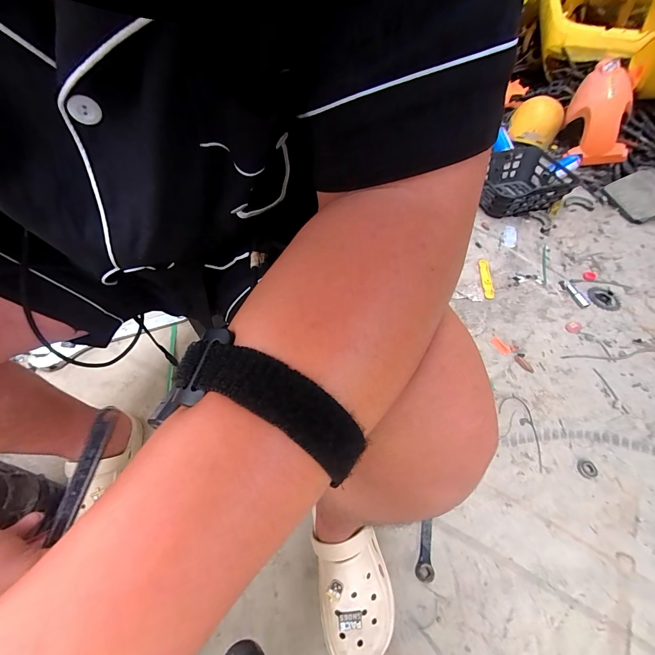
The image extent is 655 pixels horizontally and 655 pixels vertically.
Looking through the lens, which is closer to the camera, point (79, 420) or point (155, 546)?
point (155, 546)

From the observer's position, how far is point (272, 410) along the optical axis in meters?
0.115

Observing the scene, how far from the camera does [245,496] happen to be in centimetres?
10.7

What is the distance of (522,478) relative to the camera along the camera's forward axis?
2.131 ft

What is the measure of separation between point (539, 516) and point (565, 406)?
0.262 meters

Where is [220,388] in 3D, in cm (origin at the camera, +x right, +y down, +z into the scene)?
(-4.0, 2.3, 12.0)

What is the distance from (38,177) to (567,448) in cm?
91.8

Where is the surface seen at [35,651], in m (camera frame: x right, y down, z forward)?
(-0.080, 0.088, 0.088)

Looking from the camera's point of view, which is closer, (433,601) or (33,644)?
(33,644)

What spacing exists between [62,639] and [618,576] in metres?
0.831

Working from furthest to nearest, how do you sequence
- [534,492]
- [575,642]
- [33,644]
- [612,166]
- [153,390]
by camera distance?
1. [612,166]
2. [153,390]
3. [534,492]
4. [575,642]
5. [33,644]

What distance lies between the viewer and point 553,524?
60.4cm

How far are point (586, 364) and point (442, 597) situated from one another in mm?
635

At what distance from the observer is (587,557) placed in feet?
1.902

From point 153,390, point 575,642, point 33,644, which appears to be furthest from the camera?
point 153,390

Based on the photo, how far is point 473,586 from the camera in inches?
21.79

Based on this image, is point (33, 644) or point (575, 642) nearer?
point (33, 644)

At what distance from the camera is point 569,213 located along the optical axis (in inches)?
42.87

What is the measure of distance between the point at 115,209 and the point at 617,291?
119.9 cm

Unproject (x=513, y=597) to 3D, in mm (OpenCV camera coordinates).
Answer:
(313, 454, 541)

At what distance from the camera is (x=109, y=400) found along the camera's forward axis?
71.6 cm

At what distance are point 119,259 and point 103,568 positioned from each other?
8.52 inches

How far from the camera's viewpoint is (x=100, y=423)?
0.358 metres
